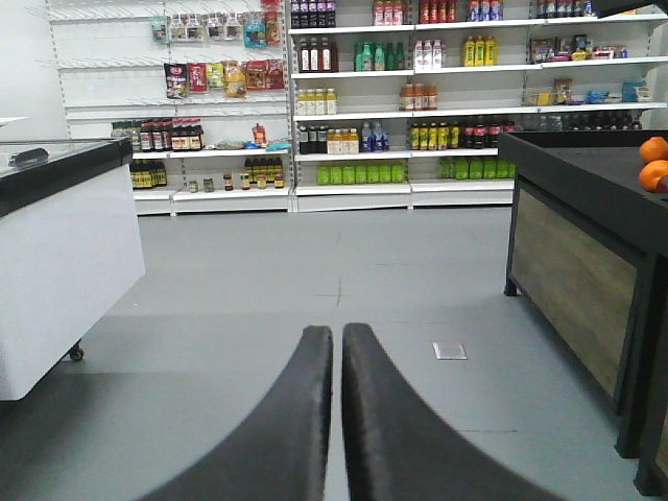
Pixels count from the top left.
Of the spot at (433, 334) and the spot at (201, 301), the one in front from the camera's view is the spot at (433, 334).
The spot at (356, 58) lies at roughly 12.5 ft from the camera.
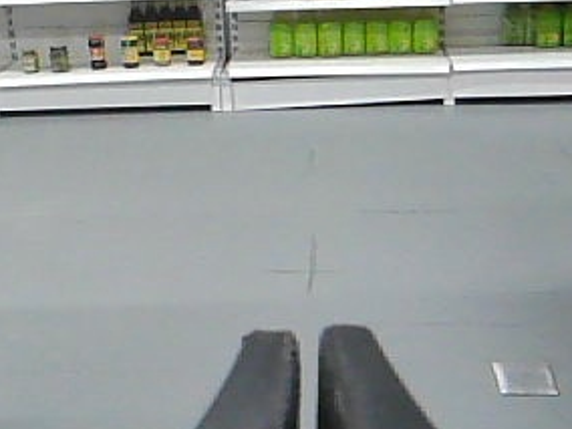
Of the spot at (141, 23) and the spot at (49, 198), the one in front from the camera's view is the spot at (49, 198).
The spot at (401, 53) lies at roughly 13.4 ft from the camera.
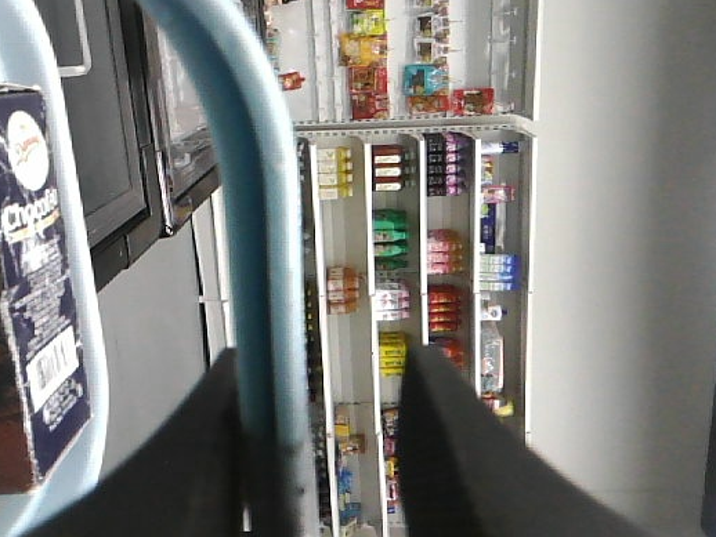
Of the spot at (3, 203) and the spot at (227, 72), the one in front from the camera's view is the spot at (227, 72).
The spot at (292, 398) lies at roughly 0.3 ft from the camera.
